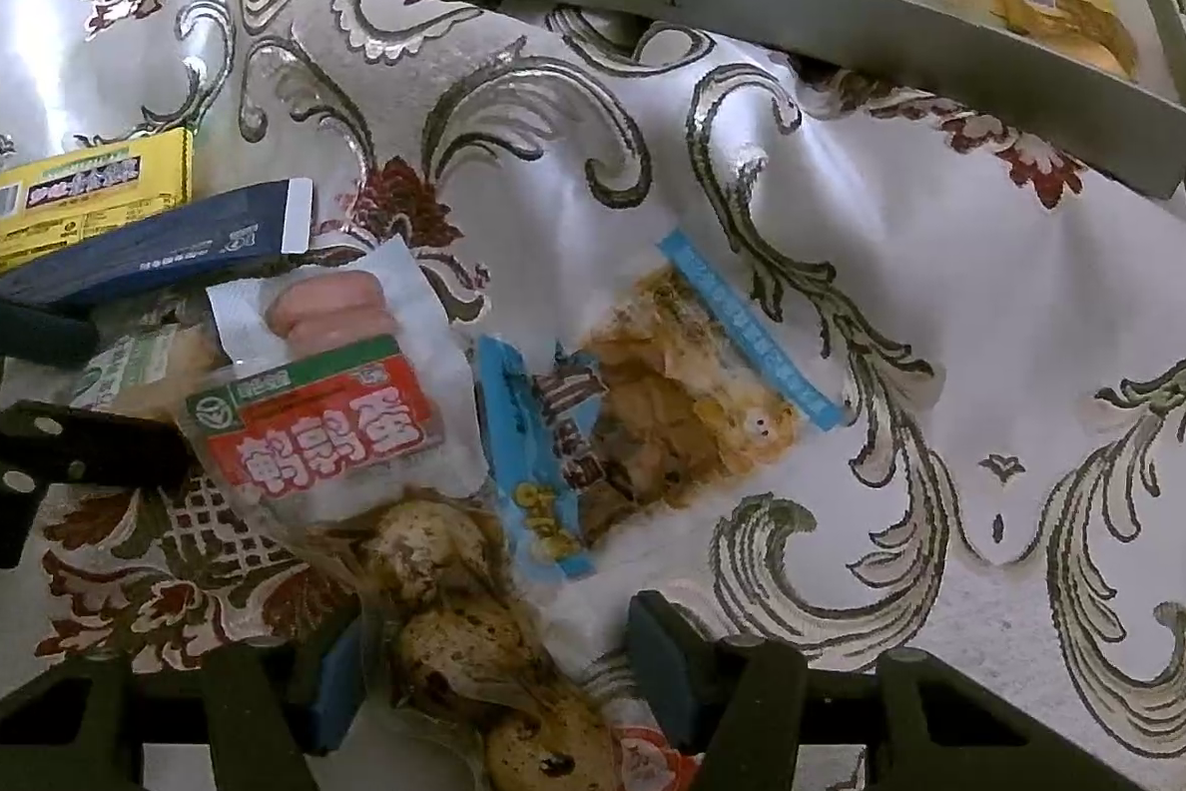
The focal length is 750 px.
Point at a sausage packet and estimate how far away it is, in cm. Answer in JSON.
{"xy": [337, 406], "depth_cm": 18.6}
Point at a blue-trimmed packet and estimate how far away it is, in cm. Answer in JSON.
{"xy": [682, 394], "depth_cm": 19.0}
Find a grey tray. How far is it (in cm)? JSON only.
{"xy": [854, 15], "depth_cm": 17.8}
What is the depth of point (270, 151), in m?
0.243
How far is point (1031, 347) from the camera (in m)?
0.165
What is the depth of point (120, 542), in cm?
18.2
